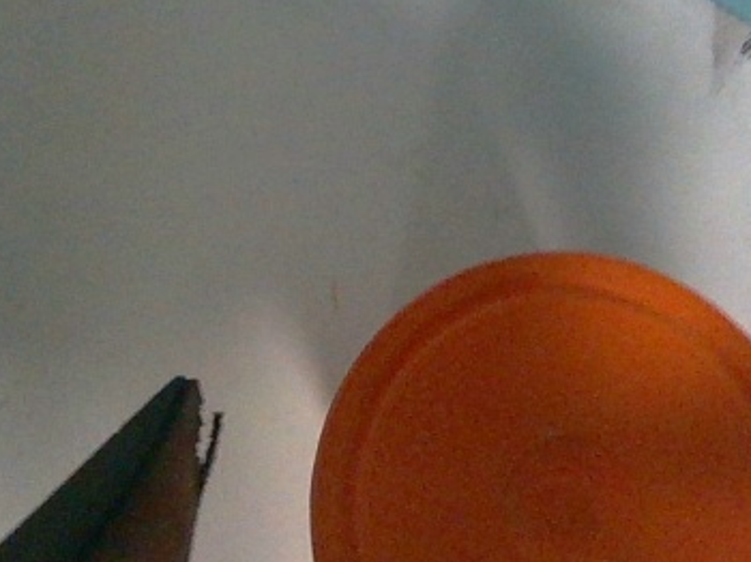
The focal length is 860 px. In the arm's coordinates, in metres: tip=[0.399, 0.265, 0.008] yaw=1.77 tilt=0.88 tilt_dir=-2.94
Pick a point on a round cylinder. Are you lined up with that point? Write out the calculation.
Round cylinder: at (571, 485)
Where the gripper would land if it went straight down: (462, 386)
Gap right in the picture ~ 0.008 m
Gap up in the picture ~ -0.011 m
Picture right, in the arm's axes = (cos(yaw), sin(yaw)) = (cos(1.77), sin(1.77)) = (-0.198, 0.980)
Picture up, in the arm's axes = (-sin(yaw), cos(yaw)) = (-0.980, -0.198)
Move = gap right * picture right + gap up * picture up = 0.008 * (-0.198, 0.980) + (-0.011) * (-0.980, -0.198) = (0.009, 0.010) m
Goal = tip + move = (0.399, 0.265) + (0.009, 0.010) = (0.408, 0.275) m
Length of the move = sqrt(0.009**2 + 0.010**2) = 0.013 m
Lined up (within 0.02 m)? 0.013 < 0.02, so yes
